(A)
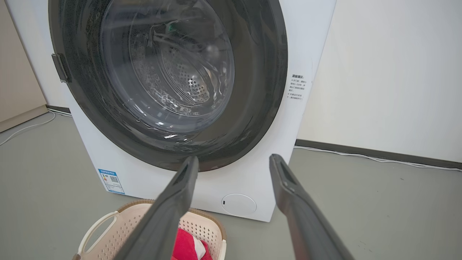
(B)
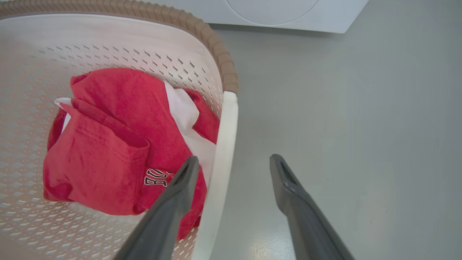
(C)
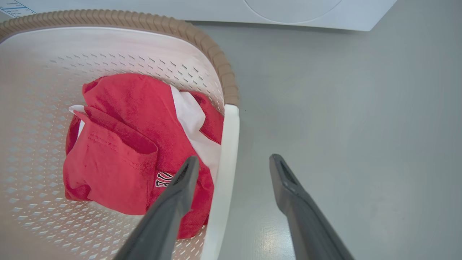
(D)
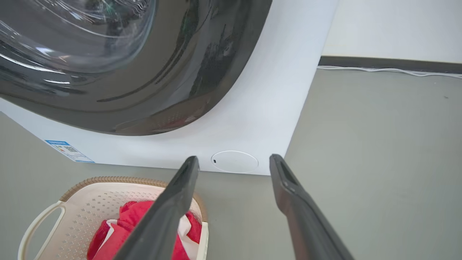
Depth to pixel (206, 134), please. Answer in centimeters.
32
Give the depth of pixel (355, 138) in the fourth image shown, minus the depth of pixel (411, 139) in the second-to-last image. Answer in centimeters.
31
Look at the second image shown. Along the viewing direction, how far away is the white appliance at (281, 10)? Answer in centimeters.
20
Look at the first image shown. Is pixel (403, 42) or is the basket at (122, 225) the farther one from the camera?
pixel (403, 42)
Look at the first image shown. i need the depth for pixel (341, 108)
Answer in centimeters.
82
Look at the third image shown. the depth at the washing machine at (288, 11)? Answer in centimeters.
20
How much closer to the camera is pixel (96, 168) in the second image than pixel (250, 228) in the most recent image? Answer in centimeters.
22
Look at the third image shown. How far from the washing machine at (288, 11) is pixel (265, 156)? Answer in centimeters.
18
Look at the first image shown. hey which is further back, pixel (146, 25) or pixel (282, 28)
pixel (146, 25)
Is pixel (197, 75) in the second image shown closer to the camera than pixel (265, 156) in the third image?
Yes
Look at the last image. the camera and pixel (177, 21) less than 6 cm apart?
No
